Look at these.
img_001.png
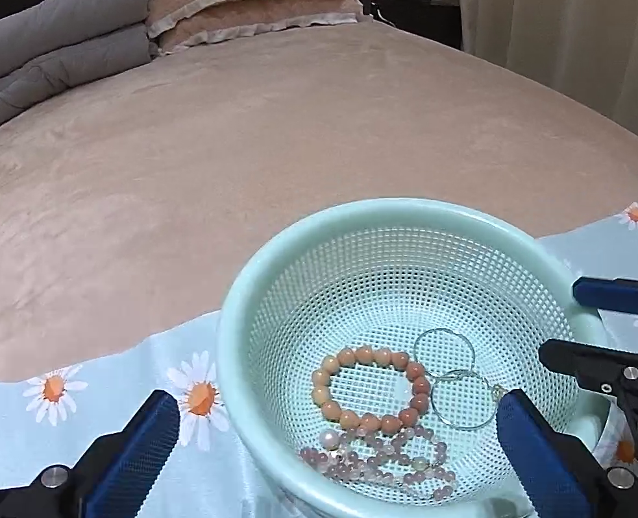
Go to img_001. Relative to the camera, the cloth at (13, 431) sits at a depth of 21.6 centimetres.
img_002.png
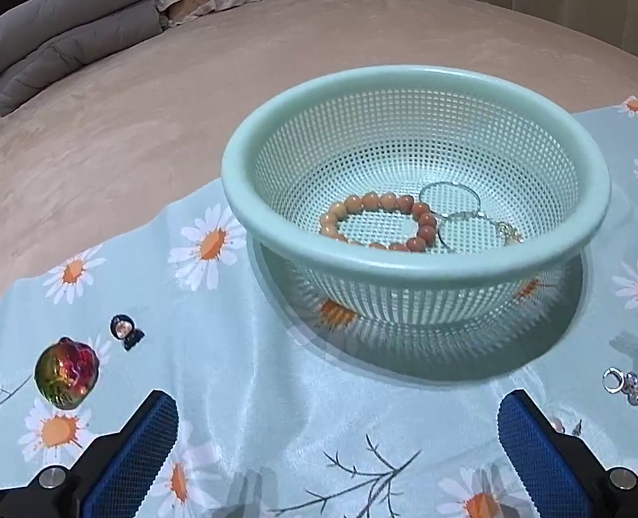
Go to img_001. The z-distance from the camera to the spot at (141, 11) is 93.5 centimetres.
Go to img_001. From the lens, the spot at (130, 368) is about 25.0 centimetres away.
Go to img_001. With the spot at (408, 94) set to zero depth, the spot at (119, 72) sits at 37.3 centimetres.
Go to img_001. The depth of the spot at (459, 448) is 20.8 centimetres.
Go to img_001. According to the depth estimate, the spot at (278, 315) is 24.0 centimetres from the camera.
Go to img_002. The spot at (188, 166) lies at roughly 34.5 centimetres from the camera.
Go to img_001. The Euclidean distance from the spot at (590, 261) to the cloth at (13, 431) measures 50.8 centimetres.
